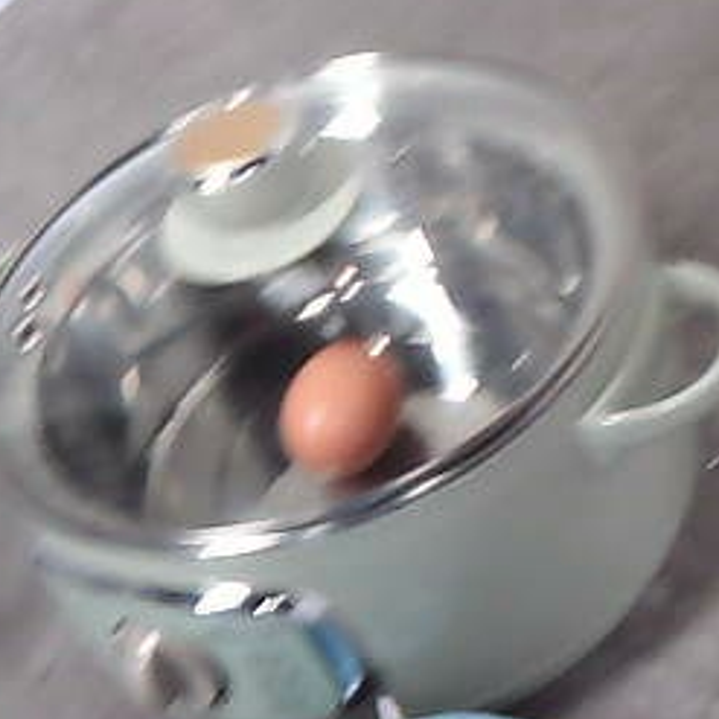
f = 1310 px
Comparing the brown egg and the lid, the physically smaller object is the brown egg.
In this shot, the vertical image direction of the brown egg with respect to the lid is down.
